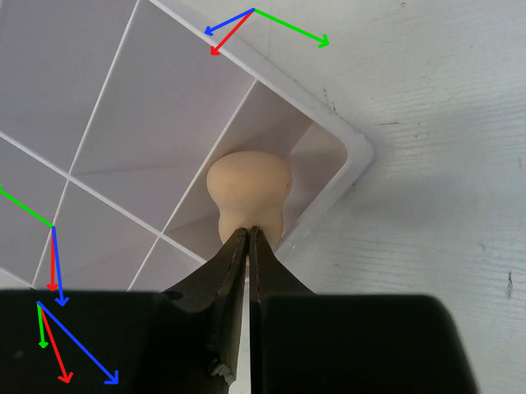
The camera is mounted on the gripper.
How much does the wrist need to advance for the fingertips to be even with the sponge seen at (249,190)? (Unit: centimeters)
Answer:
1.1
